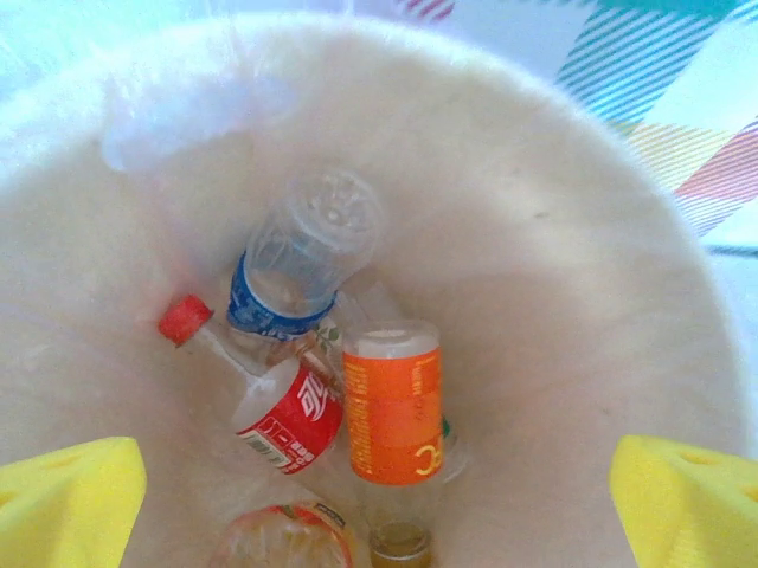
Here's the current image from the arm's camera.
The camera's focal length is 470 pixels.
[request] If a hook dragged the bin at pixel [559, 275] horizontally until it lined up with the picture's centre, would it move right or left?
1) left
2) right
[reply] 1) left
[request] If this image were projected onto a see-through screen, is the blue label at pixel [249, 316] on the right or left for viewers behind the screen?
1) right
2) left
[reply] 1) right
